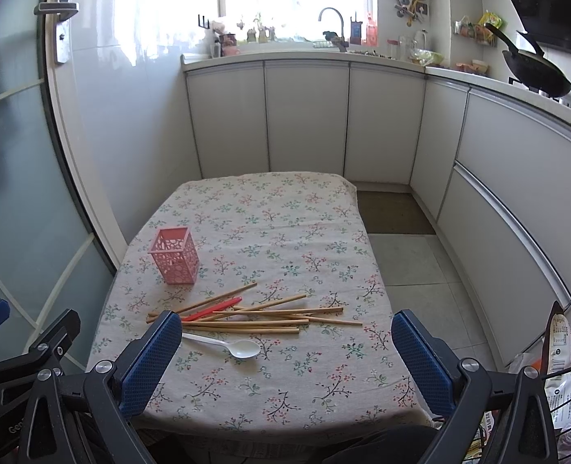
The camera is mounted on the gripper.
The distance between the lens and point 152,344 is 8.3 cm.
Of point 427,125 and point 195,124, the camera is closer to point 427,125.
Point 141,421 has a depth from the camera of 27.8 cm.
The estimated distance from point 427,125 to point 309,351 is 119.6 cm.
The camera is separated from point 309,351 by 38.7 cm.
